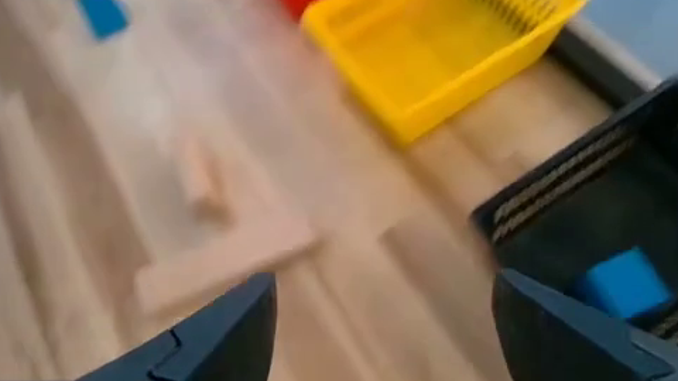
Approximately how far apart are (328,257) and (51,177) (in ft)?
0.76

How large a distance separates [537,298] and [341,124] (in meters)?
0.27

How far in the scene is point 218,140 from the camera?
35.3 centimetres

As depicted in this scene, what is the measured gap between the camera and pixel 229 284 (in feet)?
0.97

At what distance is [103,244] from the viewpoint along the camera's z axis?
1.074 feet

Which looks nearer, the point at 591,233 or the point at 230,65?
the point at 591,233

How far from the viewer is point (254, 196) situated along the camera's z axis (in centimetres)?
32.7

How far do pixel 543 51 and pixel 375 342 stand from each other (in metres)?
0.23

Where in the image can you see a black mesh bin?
(677, 202)

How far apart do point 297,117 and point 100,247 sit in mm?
171

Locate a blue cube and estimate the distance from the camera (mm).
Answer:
(627, 281), 237 mm

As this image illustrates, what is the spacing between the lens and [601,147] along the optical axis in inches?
10.47

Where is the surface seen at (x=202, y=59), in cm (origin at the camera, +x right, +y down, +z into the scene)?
(-11.5, -11.0, 39.1)

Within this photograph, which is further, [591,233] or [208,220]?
[208,220]

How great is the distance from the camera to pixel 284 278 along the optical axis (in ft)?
0.98

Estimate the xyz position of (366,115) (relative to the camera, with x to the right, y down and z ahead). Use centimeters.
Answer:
(2.1, -5.6, 34.4)

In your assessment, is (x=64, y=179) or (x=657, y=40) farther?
(x=64, y=179)

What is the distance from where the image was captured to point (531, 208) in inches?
10.77

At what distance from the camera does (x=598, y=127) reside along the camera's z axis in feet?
0.83
